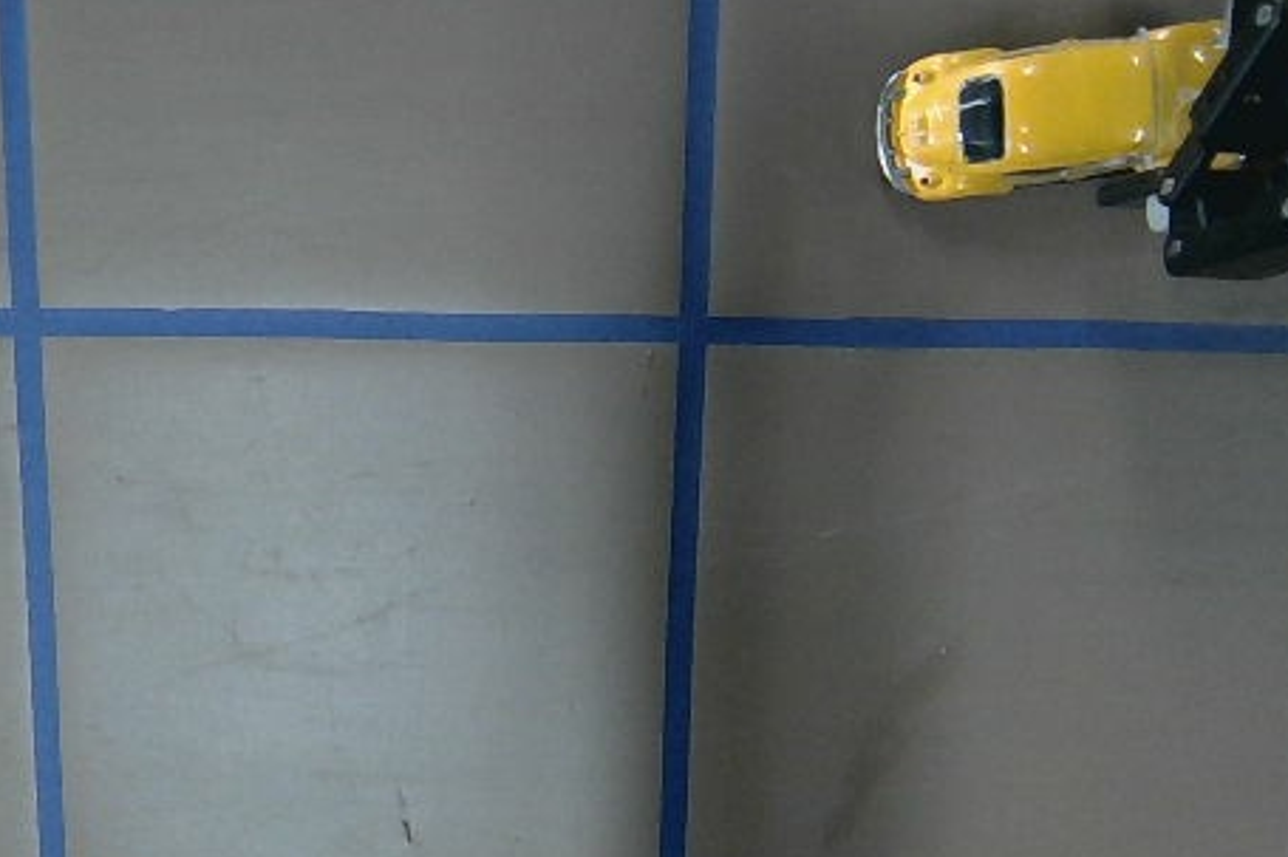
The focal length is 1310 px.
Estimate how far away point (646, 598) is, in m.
0.487
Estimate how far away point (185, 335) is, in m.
0.473
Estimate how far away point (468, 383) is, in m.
0.474
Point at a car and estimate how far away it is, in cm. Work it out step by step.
Position in the image: (978, 123)
Edges: (1045, 46), (1062, 178)
Size in the image = sqrt((1062 - 1045)^2 + (178 - 46)^2) = 133 px
Real size: about 4.0 cm
Depth = focal length * real size / size in the image = 1310 * 4.0 / 133 = 39.4 cm
